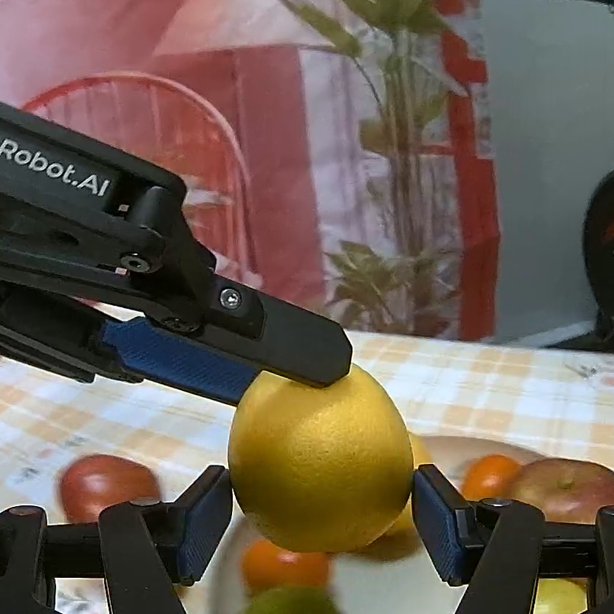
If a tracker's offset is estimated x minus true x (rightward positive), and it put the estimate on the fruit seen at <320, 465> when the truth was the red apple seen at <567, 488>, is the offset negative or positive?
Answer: negative
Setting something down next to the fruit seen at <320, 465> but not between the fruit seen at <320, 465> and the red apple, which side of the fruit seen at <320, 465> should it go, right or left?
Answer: left
